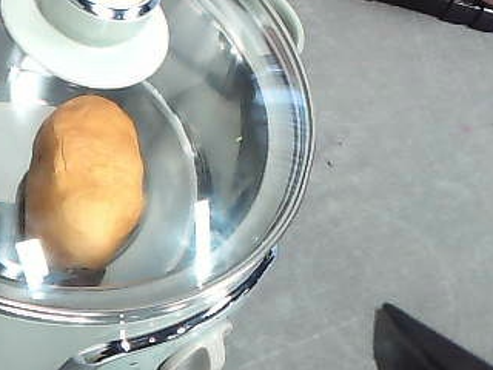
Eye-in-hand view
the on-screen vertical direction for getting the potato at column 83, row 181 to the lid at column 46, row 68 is up
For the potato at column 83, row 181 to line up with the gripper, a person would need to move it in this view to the right.
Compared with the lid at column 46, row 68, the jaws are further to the right in the image.
